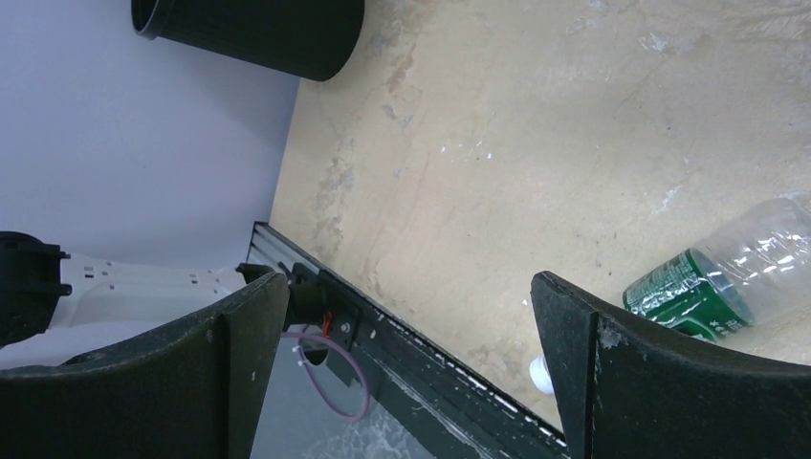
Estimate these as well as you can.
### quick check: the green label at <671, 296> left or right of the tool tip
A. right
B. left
A

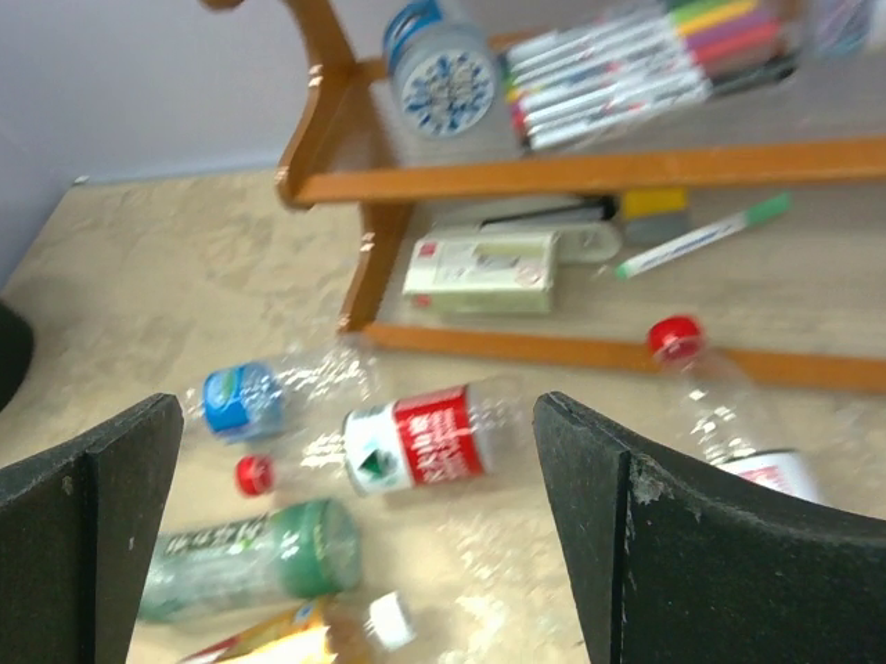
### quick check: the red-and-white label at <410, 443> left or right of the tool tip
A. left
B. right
B

